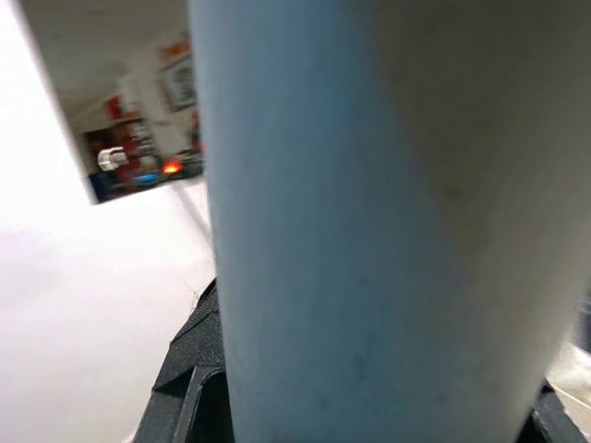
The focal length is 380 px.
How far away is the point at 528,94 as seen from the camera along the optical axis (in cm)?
5.1

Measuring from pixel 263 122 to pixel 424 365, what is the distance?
0.043 m

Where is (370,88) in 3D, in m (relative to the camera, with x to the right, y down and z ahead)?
(0.009, -0.017, 0.048)

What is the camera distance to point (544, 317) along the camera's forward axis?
0.057 meters

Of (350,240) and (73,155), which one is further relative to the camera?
(73,155)

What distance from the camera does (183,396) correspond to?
0.065m

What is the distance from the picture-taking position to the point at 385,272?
54 mm

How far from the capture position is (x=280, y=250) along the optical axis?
0.184ft

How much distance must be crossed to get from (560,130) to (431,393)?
4.3 centimetres

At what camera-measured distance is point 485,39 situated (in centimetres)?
4.8

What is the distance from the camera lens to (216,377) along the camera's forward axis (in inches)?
2.59

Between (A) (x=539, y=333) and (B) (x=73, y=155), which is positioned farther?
(B) (x=73, y=155)

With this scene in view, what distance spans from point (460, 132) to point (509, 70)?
1.1cm

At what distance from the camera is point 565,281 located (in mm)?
54

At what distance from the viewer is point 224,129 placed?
57 mm

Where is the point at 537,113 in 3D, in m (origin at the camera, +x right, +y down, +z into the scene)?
(0.033, -0.014, 0.051)

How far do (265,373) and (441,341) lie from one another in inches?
1.10

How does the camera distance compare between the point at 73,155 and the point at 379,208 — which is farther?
the point at 73,155

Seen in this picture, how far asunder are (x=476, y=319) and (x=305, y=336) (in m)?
0.025

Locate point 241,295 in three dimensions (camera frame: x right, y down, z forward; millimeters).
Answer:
(-9, 12, 60)

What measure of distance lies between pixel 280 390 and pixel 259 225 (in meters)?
0.027
